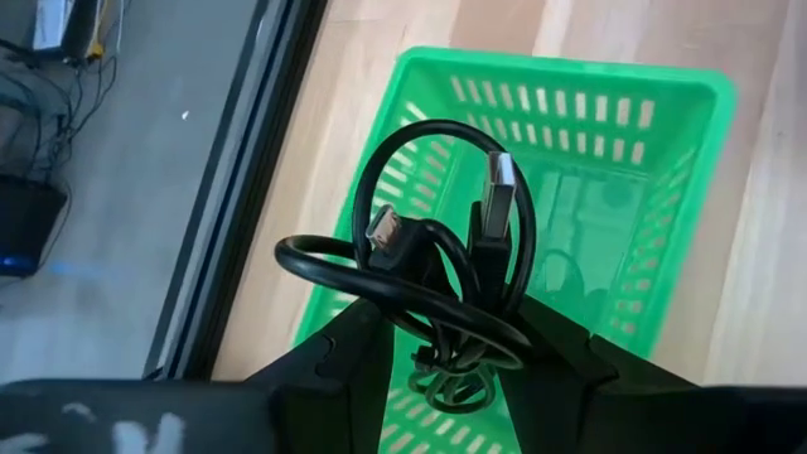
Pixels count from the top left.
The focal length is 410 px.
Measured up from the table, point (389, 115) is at five centimetres.
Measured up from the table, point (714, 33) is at zero centimetres.
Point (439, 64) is five centimetres above the table.
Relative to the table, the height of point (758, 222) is zero centimetres.
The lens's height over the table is eighteen centimetres.
